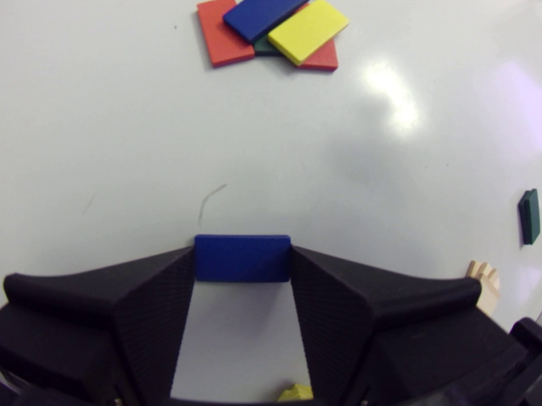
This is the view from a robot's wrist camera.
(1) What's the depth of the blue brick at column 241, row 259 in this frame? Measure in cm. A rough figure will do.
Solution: 15 cm
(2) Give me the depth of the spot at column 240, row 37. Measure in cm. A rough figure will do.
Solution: 11 cm
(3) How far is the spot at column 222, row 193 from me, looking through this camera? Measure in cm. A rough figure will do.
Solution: 12 cm
